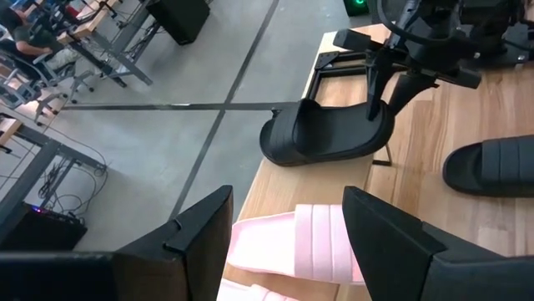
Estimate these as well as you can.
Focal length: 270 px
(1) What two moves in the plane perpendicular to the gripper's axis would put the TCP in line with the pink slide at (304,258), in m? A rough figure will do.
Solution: Right: 0.03m, then down: 0.18m.
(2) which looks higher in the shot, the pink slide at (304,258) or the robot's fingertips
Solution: The robot's fingertips.
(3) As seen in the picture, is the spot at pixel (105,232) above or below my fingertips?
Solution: Below.
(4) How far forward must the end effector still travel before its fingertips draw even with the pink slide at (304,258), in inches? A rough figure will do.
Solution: 7in.
